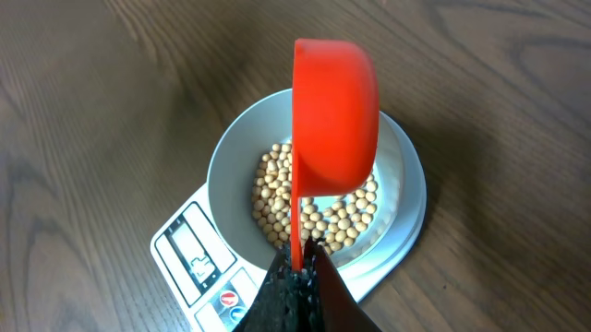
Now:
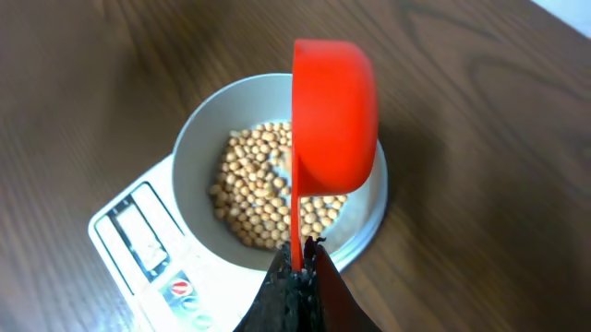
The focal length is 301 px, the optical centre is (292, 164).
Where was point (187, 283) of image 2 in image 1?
[234, 294]
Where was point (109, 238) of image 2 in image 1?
[166, 255]
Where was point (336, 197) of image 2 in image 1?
[369, 201]
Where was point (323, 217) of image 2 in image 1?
[357, 222]
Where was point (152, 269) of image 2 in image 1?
[203, 282]
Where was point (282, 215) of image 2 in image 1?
[314, 222]
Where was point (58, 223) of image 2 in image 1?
[127, 244]
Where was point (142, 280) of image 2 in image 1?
[195, 292]
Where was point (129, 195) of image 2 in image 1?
[181, 215]
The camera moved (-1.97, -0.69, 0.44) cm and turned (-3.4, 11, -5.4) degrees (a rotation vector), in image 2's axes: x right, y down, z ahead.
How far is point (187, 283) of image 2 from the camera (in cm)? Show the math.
Match in image 1: (234, 294)
Lens distortion: small
Without the rotation = (234, 294) rotated by (3.4, -11, 5.4) degrees = (161, 272)
Shift in x = 161 - 187 = -26 px
Pixels from centre = 161 - 292 = -131 px
Depth = (focal length * move right - pixels from centre * move ahead) / shift = (301 * (-1.97) - (-131) * 0.44) / (-26) = (-592.97 - (-57.64)) / (-26) = -535.33 / (-26) = 20.6 cm
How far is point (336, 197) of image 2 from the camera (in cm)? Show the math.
Match in image 1: (369, 201)
Lens distortion: small
Without the rotation = (369, 201) rotated by (3.4, -11, 5.4) degrees = (307, 186)
Shift in x = 307 - 336 = -29 px
Pixels from centre = 307 - 292 = 15 px
Depth = (focal length * move right - pixels from centre * move ahead) / shift = (301 * (-1.97) - 15 * 0.44) / (-29) = (-592.97 - 6.6) / (-29) = -599.57 / (-29) = 20.7 cm
